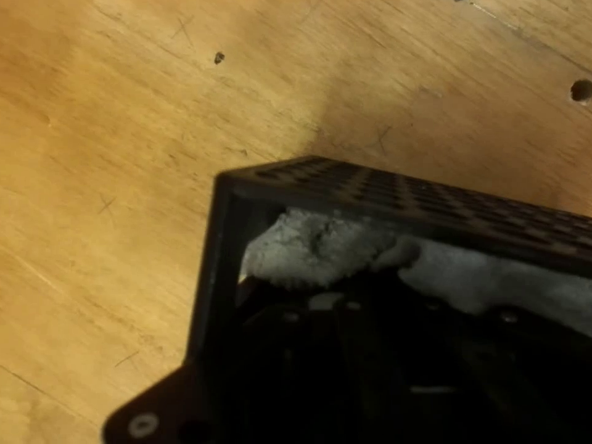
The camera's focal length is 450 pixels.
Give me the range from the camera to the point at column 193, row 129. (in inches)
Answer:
9.2 in
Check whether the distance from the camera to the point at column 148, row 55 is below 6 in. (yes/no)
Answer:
no
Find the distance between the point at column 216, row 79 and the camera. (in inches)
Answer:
8.9 in
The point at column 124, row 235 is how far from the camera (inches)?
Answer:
9.9 in
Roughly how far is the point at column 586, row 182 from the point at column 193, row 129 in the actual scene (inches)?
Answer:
7.6 in
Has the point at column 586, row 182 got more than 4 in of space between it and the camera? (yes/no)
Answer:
yes
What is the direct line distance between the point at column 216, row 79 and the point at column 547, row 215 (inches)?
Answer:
6.4 in
